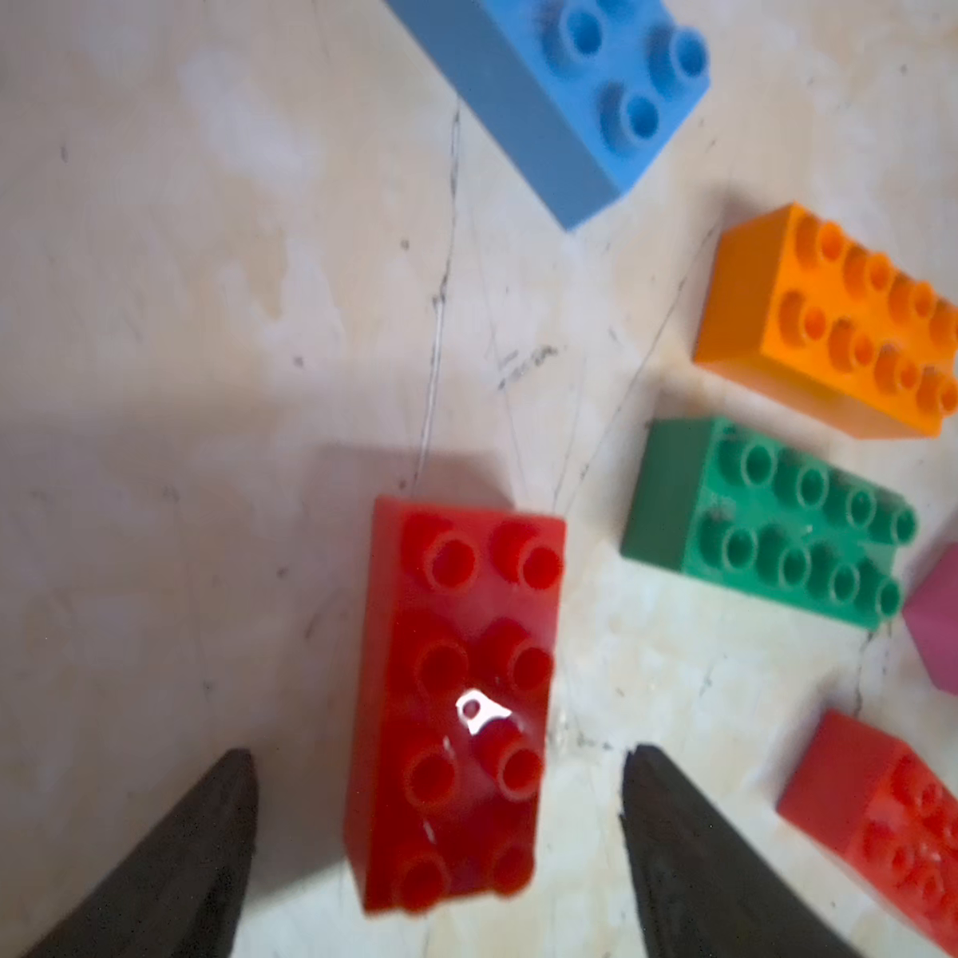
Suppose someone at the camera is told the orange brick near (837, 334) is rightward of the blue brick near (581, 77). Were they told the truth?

yes

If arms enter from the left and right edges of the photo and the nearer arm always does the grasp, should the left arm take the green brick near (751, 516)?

no

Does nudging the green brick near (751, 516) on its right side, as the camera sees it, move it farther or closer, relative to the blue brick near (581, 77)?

closer

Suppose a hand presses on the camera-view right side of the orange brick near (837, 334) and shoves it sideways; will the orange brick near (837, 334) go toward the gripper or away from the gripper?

toward the gripper

